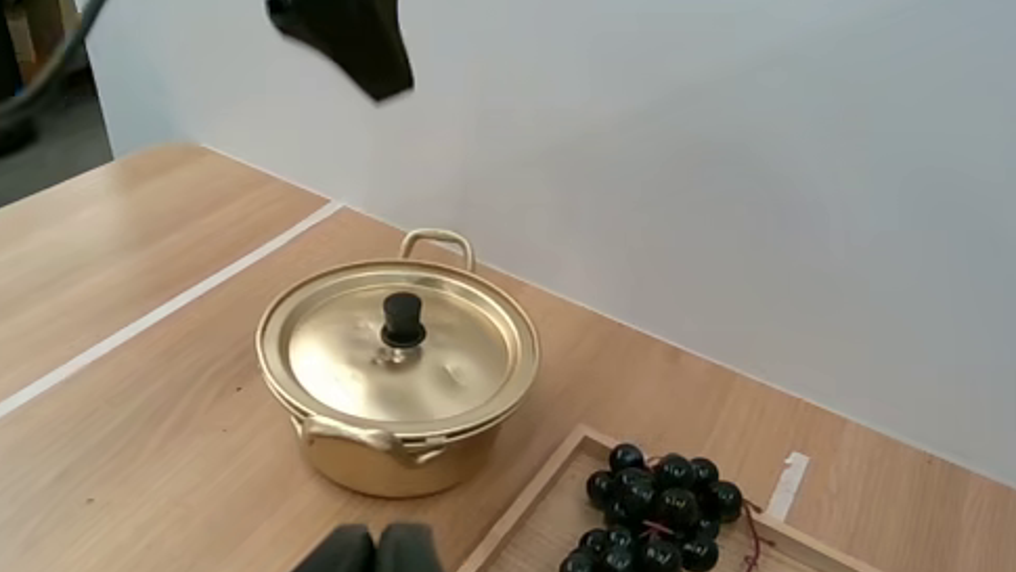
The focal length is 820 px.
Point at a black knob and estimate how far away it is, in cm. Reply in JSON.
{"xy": [405, 332], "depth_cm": 48.1}
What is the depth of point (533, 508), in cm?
47.6
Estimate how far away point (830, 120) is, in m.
0.49
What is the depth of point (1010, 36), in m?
0.42
